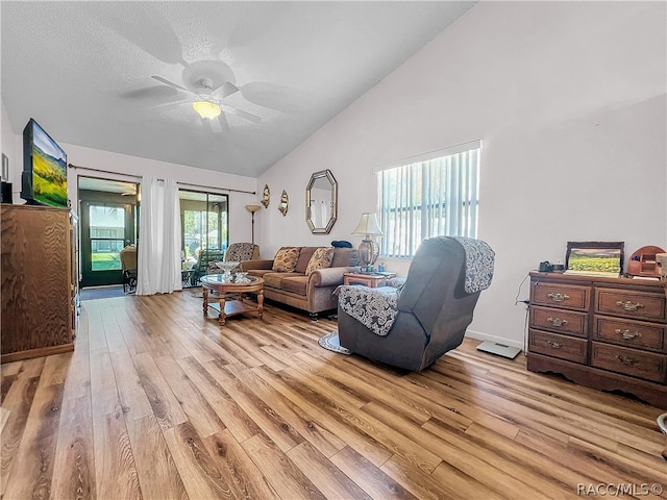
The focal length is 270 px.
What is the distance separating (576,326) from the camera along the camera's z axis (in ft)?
6.26

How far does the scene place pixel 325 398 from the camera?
1.70 meters

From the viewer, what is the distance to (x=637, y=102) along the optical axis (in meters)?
1.99

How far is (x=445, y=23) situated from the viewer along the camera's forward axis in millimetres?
2961

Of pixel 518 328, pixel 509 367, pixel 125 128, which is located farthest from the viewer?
pixel 125 128

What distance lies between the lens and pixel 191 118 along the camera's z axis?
407cm

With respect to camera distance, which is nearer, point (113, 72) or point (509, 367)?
point (509, 367)

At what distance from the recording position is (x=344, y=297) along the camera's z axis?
2.28 m

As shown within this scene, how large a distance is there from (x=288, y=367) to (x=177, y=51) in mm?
3263

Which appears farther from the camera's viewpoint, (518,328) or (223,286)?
(223,286)

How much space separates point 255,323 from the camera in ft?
10.6

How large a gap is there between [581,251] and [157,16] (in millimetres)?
4095

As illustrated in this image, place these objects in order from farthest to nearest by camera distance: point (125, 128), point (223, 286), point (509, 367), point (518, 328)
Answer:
point (125, 128)
point (223, 286)
point (518, 328)
point (509, 367)

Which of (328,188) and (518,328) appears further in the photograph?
(328,188)

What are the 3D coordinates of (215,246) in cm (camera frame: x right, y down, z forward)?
(-263, -8, 604)

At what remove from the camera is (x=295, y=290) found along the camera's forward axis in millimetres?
3621

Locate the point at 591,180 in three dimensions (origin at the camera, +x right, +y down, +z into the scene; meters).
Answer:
(2.08, -0.56, 2.18)

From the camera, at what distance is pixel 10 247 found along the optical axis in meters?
2.11

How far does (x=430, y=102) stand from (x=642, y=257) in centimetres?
240

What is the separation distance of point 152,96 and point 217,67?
1076 mm

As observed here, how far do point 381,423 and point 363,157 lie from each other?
133 inches

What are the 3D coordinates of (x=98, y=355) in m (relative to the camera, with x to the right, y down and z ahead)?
(-1.95, 0.88, 2.26)

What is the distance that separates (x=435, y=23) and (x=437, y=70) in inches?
17.4
